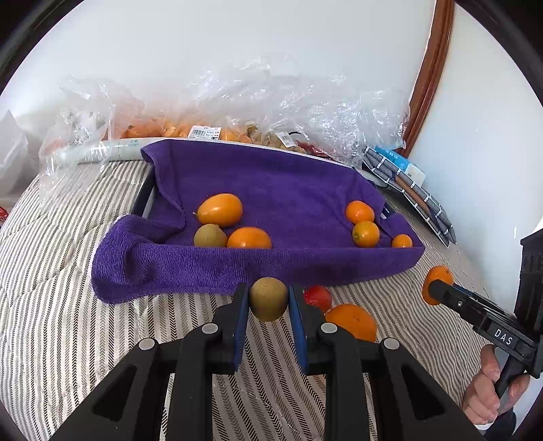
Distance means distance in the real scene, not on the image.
* **the spot at pixel column 153, row 277–the spot at pixel column 406, row 164 distance:** 55 centimetres
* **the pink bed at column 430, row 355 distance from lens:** no pink bed in this image
* **the greenish-brown kiwi-like fruit at column 267, row 296 ↔ the spot at pixel column 274, row 377 distance:** 6 centimetres
* **the kiwi at column 209, row 236 or the spot at pixel column 180, row 210 farther away:** the spot at pixel column 180, row 210
